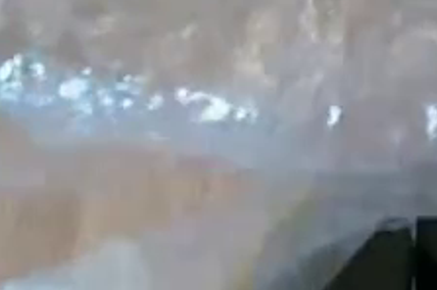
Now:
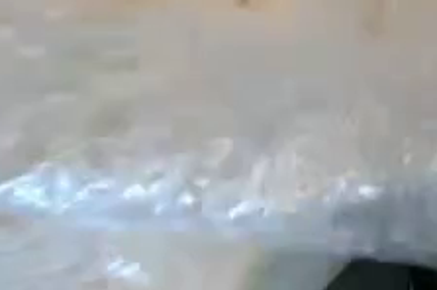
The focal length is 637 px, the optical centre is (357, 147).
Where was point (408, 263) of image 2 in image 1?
on the gripper
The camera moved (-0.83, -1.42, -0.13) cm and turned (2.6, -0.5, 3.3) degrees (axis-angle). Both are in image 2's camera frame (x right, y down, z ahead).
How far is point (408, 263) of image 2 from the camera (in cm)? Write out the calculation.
Match in image 1: it moves with the camera, so can't triangulate
Depth by eye ≈ 8.7 cm
